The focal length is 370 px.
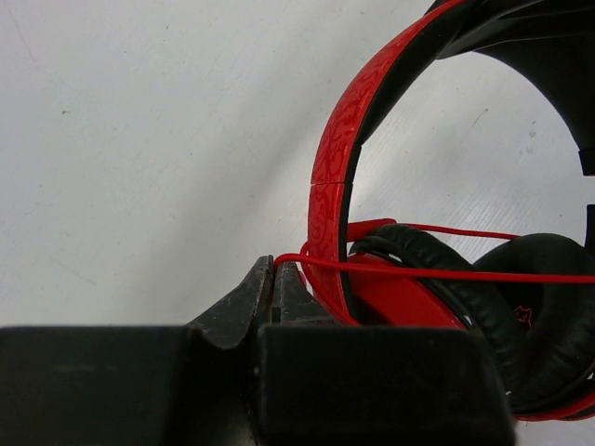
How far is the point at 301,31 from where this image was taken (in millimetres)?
380

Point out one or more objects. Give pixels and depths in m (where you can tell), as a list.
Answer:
- thin red cord [465, 273]
- headband [327, 186]: 0.139 m

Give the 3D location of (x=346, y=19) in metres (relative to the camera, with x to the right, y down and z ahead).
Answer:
(0.058, -0.214, 0.374)

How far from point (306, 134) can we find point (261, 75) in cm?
8.0

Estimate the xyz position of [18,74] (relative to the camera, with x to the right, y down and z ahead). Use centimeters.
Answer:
(-32.2, -17.9, 42.6)

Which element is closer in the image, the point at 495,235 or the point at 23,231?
the point at 495,235

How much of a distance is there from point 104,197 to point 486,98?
1.354 ft

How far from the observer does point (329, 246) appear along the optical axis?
0.445 feet

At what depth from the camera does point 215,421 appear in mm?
53

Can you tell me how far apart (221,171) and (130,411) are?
370mm

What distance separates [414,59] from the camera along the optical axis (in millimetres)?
133

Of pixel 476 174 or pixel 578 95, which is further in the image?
pixel 476 174

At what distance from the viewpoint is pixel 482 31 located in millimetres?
147

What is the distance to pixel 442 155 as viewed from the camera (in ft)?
1.165

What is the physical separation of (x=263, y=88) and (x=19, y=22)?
31.0cm

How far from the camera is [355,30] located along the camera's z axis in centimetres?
37.2

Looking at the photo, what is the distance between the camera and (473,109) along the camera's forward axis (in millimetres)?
352

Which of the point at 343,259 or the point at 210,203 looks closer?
the point at 343,259
